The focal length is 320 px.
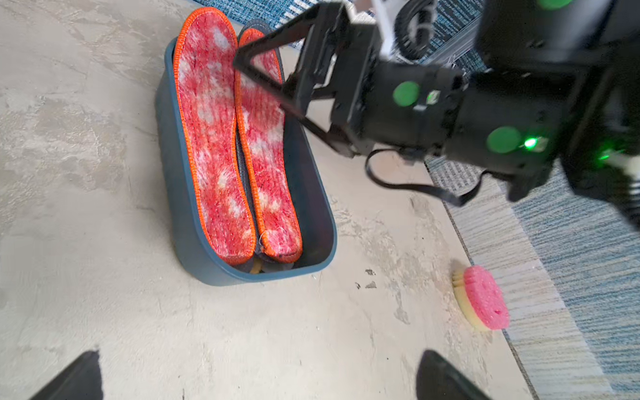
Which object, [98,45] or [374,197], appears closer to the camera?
[98,45]

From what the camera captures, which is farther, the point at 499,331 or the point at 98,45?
the point at 499,331

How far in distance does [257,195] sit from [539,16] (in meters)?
0.232

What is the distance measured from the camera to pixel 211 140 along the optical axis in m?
0.283

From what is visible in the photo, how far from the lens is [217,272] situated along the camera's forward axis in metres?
0.236

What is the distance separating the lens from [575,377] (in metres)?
0.658

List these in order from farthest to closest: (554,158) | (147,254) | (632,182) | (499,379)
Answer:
1. (499,379)
2. (147,254)
3. (554,158)
4. (632,182)

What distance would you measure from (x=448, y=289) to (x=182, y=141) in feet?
1.705

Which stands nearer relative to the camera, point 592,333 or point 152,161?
point 152,161

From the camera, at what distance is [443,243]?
67.0cm

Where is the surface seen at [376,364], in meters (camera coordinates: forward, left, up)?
(0.399, -0.060, -0.177)

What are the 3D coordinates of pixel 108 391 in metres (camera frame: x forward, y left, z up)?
(0.198, 0.141, -0.120)

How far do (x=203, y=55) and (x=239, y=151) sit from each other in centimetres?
9.4

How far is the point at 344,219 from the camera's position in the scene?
1.548 ft

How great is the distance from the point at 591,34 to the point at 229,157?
24.8cm

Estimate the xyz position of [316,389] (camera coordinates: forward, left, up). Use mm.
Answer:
(325, 7, -171)

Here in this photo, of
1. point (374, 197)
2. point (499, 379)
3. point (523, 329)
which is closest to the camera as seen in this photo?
point (374, 197)

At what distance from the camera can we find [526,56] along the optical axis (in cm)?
18.5

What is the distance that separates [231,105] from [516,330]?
0.687m

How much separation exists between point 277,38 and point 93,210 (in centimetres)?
19.3

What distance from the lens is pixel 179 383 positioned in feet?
0.764

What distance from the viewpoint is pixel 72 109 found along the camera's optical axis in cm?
24.7

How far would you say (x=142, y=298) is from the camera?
0.235 meters
